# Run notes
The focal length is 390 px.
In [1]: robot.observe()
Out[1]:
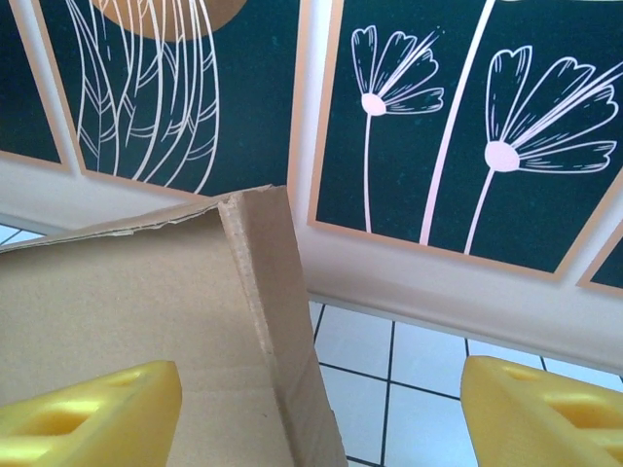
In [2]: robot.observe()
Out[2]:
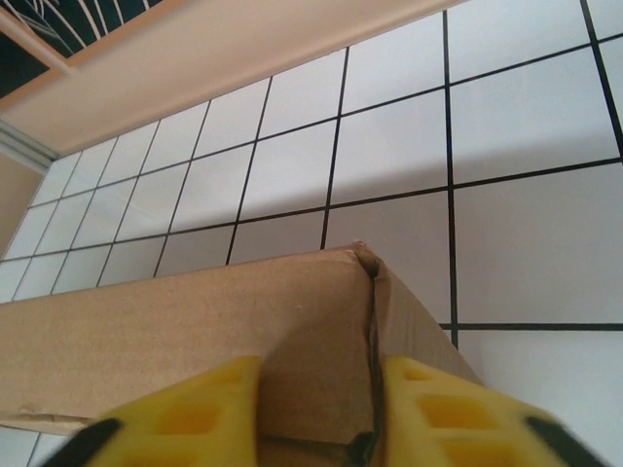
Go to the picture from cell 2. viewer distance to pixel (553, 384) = 0.196 m.
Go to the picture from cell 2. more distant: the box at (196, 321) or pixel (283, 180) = Pixel (283, 180).
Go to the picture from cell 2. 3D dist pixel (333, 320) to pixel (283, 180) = 0.285 m.
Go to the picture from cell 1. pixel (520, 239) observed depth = 0.462 m.
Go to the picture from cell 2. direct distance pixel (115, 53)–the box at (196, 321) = 0.527 m.
